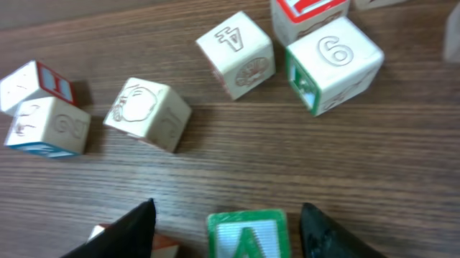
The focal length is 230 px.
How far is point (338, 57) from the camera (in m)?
0.103
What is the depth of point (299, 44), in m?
0.110
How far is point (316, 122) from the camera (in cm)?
12.8
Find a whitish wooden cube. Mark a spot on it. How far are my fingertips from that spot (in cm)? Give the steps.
Where the fingertips would meet: at (227, 213), depth ≈ 9.5 cm
Whitish wooden cube: at (235, 46), depth ≈ 11.9 cm
Ahead = object depth − fingertip depth = 11.9 − 9.5 = 2.4 cm
Right of the fingertips ≈ 0.4 cm
Down from the fingertips ≈ -7.7 cm
Distance = √(ahead² + right² + down²) = √(2.4² + 0.4² + (-7.7)²) = 8.1 cm
